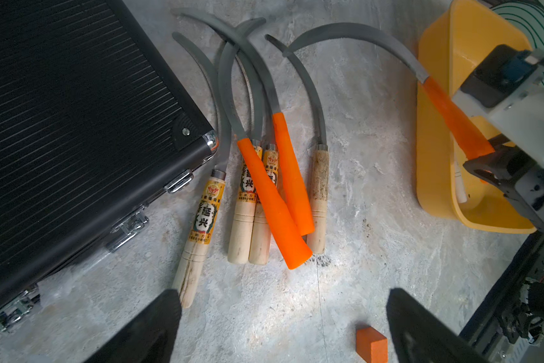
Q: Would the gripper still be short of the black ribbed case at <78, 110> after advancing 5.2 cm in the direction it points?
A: yes
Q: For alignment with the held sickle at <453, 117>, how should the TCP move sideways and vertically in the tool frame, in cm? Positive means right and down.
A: [19.5, -3.0]
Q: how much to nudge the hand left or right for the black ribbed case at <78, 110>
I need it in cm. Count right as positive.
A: -15.9
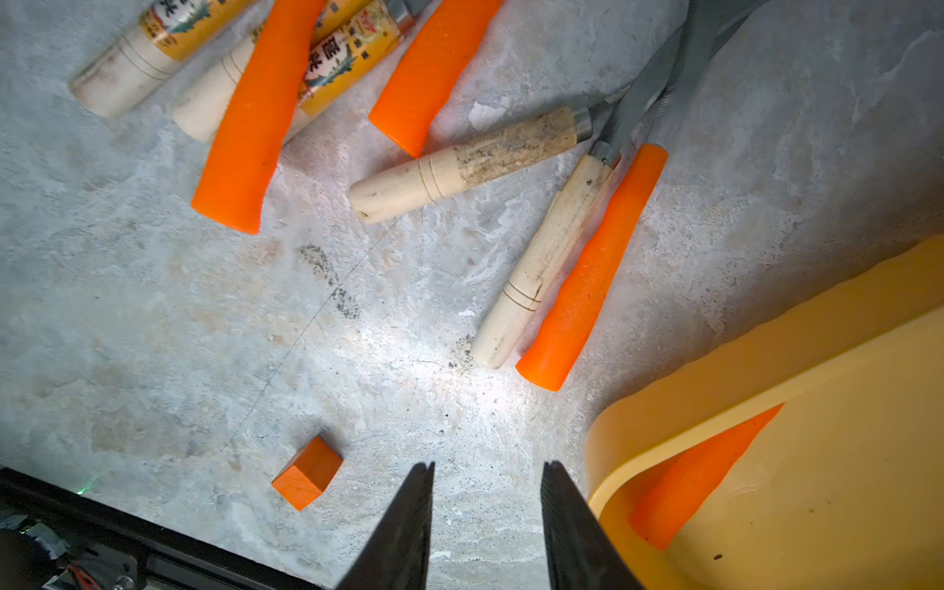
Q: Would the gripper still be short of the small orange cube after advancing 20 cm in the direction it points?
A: no
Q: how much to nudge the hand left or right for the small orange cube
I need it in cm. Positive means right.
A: -12.5
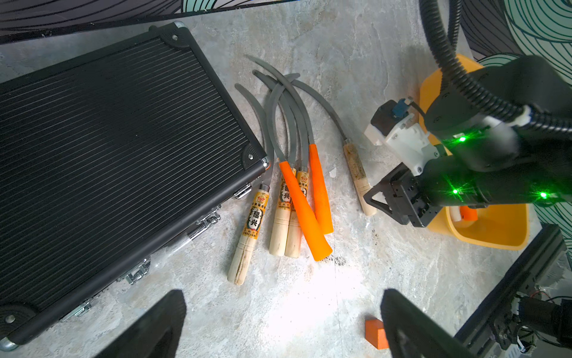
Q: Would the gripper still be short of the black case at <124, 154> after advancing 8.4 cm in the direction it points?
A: yes
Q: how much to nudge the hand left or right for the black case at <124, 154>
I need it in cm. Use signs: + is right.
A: -16.9
